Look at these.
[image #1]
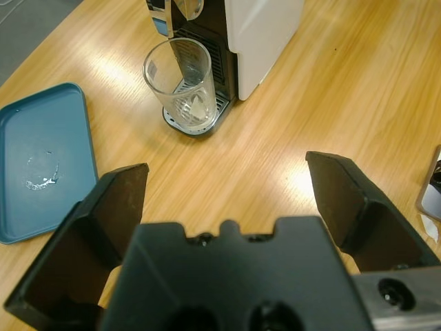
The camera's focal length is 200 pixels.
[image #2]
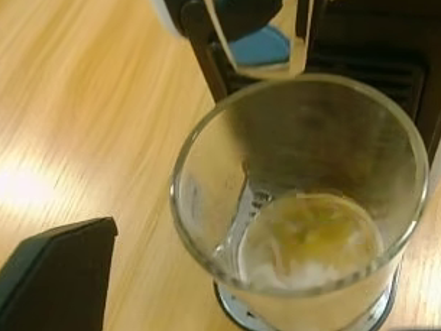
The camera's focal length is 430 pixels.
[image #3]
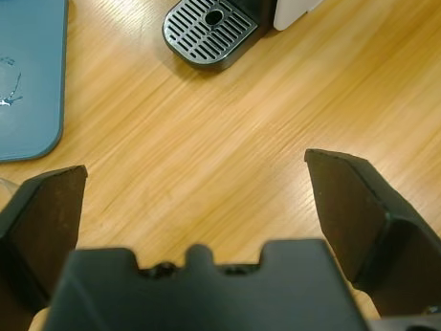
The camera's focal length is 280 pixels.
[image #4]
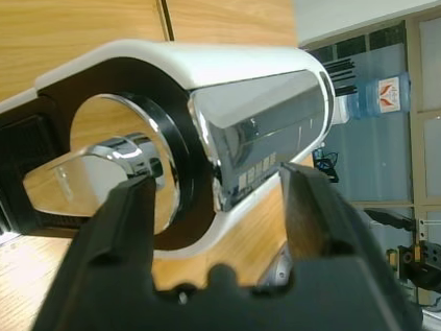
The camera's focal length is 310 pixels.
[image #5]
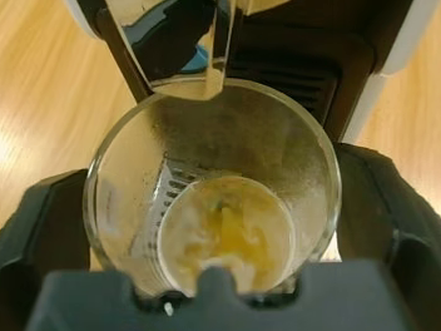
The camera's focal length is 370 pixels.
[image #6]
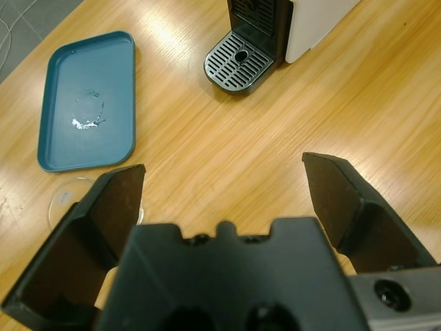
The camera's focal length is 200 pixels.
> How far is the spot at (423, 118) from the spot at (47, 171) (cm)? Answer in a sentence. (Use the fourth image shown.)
It's about 246.9 centimeters.
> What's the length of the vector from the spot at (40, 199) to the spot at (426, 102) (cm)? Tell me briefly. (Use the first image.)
Close to 59.9 centimeters.
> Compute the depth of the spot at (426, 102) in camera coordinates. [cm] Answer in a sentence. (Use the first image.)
That's 30.0 centimeters.
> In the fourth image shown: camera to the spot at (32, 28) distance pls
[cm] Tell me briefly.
Looks like 27.9 centimeters.
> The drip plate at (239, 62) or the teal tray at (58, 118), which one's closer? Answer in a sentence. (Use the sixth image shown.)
That would be the drip plate.
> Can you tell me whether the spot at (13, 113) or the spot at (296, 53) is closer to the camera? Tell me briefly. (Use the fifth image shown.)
Looks like the spot at (296, 53).
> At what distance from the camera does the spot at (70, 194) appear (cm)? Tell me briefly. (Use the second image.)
About 28.2 centimeters from the camera.
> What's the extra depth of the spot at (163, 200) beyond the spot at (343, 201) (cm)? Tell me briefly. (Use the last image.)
By about 21.0 centimeters.
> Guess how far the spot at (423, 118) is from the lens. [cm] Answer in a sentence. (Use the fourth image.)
Its depth is about 213.1 centimeters.
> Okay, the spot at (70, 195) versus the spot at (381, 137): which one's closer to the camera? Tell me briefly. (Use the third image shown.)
The spot at (70, 195), I think.
